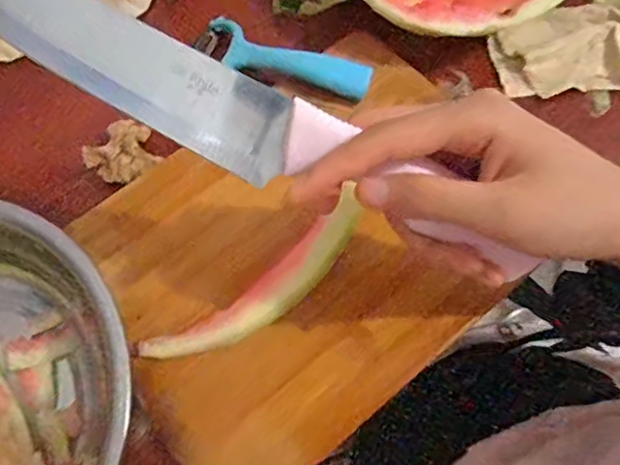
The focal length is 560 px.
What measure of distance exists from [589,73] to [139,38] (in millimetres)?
342

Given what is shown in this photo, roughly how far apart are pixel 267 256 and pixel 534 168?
15.9 centimetres

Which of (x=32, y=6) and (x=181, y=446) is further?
(x=181, y=446)

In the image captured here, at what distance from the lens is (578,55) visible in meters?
0.433

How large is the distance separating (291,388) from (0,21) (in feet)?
0.793

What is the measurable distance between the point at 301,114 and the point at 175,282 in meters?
0.154

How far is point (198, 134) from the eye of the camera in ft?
0.784

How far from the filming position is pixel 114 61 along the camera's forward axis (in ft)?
0.752

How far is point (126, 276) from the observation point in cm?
34.8

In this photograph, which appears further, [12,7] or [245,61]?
[245,61]

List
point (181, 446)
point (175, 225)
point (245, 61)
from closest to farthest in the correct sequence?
point (181, 446)
point (175, 225)
point (245, 61)

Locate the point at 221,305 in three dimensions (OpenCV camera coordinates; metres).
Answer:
(-0.053, 0.043, 0.332)

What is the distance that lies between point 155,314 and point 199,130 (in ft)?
0.465

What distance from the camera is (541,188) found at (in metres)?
0.224

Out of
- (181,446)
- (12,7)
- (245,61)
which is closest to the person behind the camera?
(12,7)

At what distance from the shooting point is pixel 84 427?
315 millimetres

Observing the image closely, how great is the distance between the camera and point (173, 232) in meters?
0.355

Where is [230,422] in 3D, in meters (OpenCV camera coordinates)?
(-0.047, 0.108, 0.327)

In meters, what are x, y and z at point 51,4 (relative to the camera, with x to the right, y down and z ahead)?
(-0.109, -0.096, 0.221)

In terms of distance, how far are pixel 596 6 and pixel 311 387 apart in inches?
13.49

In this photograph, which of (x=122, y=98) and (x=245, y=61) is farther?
(x=245, y=61)

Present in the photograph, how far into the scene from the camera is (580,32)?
43.3 centimetres

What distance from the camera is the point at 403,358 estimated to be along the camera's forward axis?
328 mm
